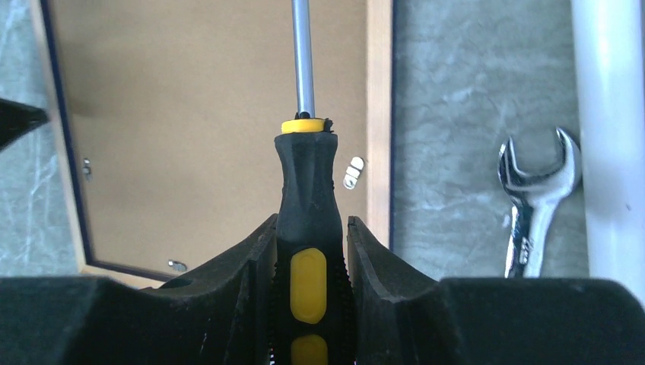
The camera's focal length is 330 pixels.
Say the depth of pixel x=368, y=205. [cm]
23 centimetres or so.
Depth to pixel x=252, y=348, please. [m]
0.09 metres, roughly.
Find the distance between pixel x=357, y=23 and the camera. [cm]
21 centimetres.
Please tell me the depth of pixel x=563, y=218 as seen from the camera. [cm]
It's 20 centimetres away.
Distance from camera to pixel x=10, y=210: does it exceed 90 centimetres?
no
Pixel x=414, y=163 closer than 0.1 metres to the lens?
no
